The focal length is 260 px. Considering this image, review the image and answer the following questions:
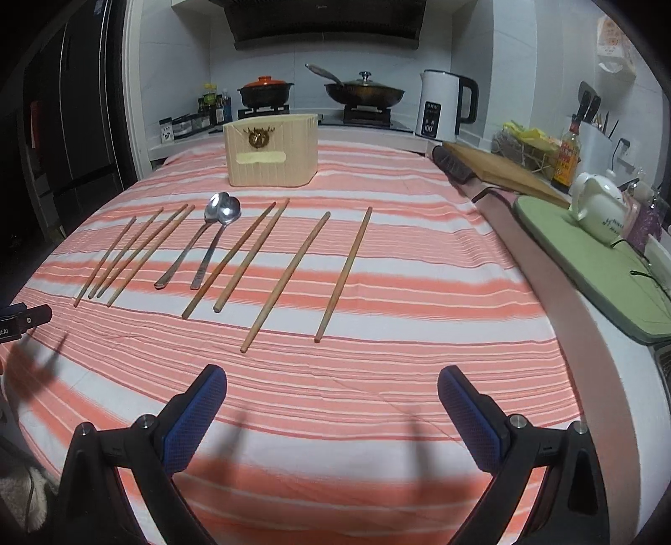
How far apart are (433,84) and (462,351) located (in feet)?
2.574

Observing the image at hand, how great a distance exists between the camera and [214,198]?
0.352 meters

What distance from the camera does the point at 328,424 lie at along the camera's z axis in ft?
0.478

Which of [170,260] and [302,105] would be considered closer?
[170,260]

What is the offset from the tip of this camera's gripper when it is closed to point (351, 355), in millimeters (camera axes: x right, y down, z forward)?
(14, 12, 57)

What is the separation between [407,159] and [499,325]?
563 mm

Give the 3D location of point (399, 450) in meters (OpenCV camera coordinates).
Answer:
(0.042, 0.098, 0.130)

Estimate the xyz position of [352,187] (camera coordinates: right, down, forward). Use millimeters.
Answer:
(39, -181, 430)

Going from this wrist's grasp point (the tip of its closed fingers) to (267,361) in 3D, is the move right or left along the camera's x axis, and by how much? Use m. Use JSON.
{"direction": "left", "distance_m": 0.047}

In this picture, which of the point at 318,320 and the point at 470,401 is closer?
the point at 470,401

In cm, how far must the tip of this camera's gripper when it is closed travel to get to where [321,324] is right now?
7.9

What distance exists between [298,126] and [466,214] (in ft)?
1.020

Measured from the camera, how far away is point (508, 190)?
1.087 ft

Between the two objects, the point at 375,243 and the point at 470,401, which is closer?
the point at 470,401

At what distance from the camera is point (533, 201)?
0.904 ft

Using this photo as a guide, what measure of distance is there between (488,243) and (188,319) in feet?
1.218

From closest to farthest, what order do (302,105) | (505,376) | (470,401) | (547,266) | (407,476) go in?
(470,401)
(407,476)
(505,376)
(547,266)
(302,105)

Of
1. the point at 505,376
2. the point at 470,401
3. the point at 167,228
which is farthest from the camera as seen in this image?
the point at 167,228

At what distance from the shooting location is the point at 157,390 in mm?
149

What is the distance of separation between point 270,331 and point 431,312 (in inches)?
5.52

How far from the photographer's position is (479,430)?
0.223 ft

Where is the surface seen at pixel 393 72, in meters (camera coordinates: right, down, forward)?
(0.309, -1.078, 0.911)

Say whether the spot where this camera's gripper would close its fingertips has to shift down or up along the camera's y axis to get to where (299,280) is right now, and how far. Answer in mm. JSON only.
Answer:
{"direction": "up", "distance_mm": 46}

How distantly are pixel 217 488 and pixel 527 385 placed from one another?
232 millimetres

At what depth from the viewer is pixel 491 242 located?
0.303 m

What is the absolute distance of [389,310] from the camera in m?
0.220

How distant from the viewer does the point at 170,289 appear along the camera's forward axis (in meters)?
0.234
